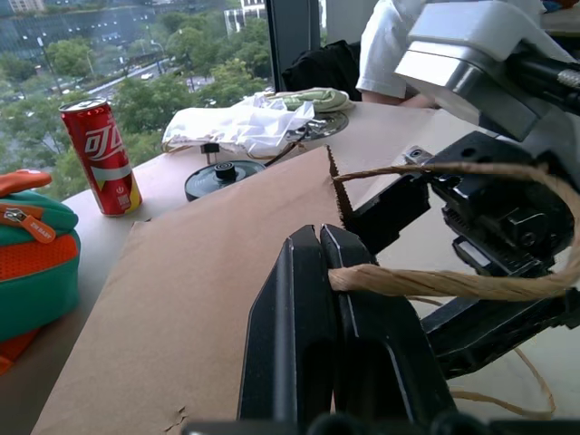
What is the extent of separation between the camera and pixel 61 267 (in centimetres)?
27.5

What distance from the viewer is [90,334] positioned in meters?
0.156

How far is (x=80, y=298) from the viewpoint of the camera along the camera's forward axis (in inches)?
13.18

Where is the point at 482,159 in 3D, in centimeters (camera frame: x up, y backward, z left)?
(2.4, -14.0, -7.7)

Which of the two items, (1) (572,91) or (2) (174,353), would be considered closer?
(1) (572,91)

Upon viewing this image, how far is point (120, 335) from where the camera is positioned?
147mm

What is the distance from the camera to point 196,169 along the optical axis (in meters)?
0.552

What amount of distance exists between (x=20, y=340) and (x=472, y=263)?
12.77 inches

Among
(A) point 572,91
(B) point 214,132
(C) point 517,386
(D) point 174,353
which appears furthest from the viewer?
(B) point 214,132

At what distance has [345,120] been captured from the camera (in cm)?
68.6

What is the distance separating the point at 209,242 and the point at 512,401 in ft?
0.691

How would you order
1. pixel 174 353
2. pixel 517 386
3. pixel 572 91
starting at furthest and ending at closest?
1. pixel 517 386
2. pixel 174 353
3. pixel 572 91

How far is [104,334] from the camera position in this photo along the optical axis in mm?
152

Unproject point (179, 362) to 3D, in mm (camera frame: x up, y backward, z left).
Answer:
(-50, -124, 38)

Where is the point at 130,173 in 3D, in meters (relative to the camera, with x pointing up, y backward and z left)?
(0.060, -0.457, 0.202)

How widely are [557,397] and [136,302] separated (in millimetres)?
254

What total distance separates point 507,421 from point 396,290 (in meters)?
0.024

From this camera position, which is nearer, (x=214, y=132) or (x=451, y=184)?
(x=451, y=184)

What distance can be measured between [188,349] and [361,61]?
0.910 m

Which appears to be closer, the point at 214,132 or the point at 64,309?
the point at 64,309

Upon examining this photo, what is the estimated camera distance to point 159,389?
118 mm

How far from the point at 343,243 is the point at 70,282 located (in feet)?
0.942

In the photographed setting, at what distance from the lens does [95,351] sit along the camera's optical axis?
0.146 m
